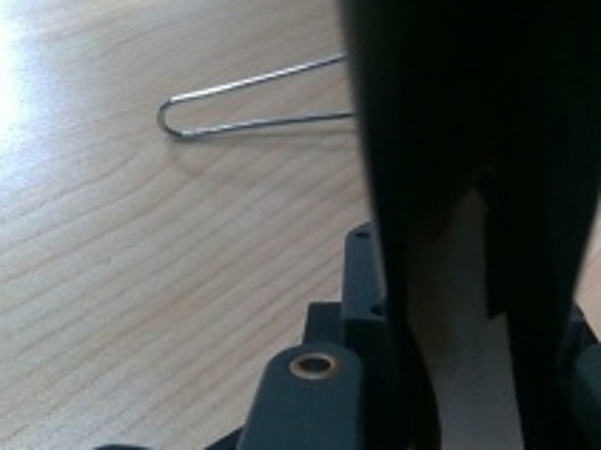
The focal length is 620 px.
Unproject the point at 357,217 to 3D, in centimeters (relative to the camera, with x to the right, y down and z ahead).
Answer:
(1.8, -0.2, 19.2)

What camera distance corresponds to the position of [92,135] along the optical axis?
0.201m

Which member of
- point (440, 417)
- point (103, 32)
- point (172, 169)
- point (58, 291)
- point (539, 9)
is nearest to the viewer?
point (539, 9)

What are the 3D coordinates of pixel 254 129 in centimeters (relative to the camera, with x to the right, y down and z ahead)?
(-1.4, -3.2, 21.3)

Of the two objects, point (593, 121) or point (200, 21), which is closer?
point (593, 121)

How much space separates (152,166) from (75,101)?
0.038 m

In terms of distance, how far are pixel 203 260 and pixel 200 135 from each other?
0.052m

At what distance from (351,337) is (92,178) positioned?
0.420 ft

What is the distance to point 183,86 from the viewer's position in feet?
0.731

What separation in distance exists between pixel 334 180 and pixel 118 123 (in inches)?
2.79

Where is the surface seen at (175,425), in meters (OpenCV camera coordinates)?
(-0.028, 0.046, 0.142)

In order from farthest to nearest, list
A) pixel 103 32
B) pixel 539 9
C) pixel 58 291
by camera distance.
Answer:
pixel 103 32
pixel 58 291
pixel 539 9

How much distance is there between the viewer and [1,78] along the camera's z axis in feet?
0.700

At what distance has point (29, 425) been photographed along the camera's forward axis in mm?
139

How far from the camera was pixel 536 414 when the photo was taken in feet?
0.230

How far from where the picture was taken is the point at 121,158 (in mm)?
196

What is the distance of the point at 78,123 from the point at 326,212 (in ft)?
0.270

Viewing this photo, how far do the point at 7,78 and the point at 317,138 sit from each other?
0.101 metres

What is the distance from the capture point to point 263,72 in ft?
0.768

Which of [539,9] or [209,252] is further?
[209,252]

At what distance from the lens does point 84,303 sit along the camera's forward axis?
0.528 feet

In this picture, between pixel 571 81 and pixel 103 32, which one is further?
pixel 103 32

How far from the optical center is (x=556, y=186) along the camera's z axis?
0.159 ft
